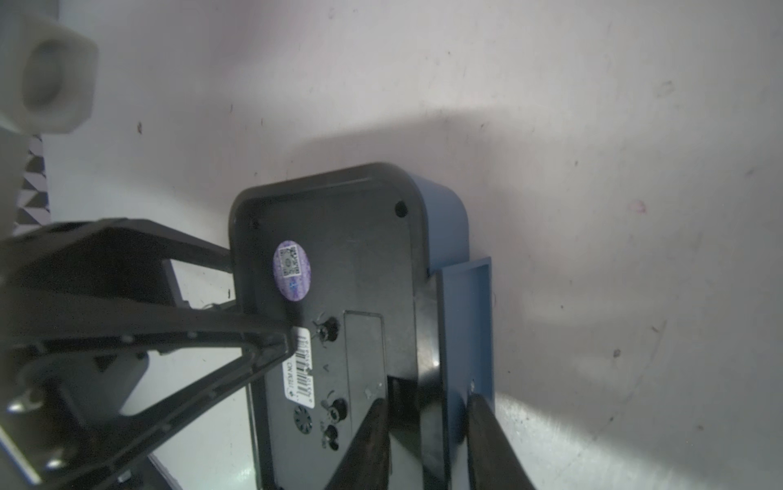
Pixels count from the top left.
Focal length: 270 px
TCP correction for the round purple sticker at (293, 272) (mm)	left by 45 and up by 30
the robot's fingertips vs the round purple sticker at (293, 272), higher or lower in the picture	lower
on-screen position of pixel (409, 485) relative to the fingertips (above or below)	below
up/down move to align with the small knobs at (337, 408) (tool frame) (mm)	down by 9
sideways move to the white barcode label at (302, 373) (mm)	left by 42
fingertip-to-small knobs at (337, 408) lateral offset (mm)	left by 24
